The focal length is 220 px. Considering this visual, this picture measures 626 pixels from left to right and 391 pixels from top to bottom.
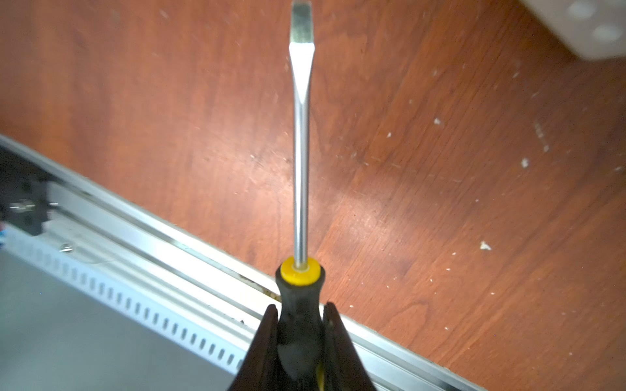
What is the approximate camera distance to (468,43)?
118 millimetres

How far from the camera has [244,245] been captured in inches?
7.21

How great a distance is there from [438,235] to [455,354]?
0.353 ft

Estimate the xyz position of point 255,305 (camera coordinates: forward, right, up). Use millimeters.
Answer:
(202, -43, -99)

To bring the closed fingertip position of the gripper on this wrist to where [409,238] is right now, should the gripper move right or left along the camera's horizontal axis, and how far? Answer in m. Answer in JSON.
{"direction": "right", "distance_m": 0.078}

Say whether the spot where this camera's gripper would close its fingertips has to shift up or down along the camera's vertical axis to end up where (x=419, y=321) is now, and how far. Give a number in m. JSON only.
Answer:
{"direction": "down", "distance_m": 0.049}

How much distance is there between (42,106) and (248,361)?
245mm

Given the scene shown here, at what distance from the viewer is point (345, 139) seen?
0.473 feet

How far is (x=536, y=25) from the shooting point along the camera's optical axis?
0.11 meters

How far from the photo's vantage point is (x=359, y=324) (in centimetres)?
19.0

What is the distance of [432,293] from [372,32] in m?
0.18

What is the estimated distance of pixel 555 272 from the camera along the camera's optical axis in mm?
149

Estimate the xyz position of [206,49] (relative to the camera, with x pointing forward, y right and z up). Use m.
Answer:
(0.141, -0.061, 0.085)

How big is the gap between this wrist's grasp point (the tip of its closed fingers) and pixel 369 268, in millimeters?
93

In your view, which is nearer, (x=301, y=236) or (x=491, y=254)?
(x=301, y=236)

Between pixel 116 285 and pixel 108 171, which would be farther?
pixel 116 285

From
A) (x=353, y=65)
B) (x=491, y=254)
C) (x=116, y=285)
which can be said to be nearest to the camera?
(x=353, y=65)

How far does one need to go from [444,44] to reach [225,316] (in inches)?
10.19

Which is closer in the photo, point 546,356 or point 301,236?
point 301,236

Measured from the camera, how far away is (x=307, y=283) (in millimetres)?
78

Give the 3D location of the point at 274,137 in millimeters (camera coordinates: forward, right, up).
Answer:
(151, -19, 34)

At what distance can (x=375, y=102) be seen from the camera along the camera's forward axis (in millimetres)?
135

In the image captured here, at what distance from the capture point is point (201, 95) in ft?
0.50

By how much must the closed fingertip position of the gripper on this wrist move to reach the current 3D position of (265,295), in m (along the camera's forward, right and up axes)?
(0.100, -0.032, -0.036)

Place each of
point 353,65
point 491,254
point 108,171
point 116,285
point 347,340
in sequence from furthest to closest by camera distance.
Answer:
point 116,285
point 108,171
point 491,254
point 353,65
point 347,340

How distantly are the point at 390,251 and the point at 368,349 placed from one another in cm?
9.7

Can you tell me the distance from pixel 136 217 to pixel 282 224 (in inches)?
5.25
